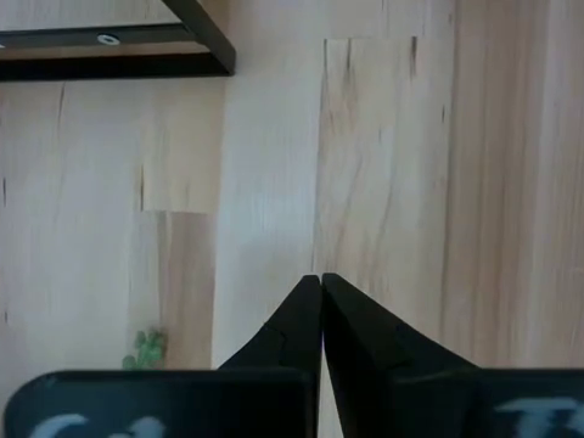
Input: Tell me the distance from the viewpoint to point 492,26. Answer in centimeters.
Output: 15.9 cm
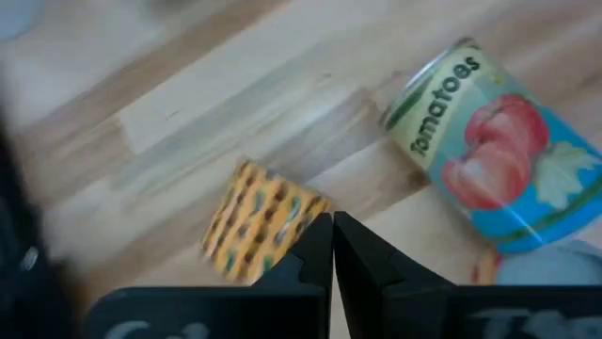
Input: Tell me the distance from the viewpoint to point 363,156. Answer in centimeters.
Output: 21.5 cm
